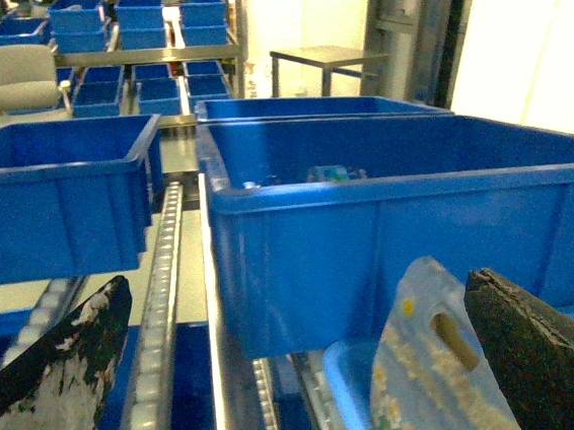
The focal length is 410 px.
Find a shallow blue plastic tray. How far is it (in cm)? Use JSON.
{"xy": [252, 110], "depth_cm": 93.5}
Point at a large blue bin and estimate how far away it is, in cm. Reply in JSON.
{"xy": [468, 192], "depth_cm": 36.1}
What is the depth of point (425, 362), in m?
0.25
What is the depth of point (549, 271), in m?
0.42
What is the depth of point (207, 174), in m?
0.39
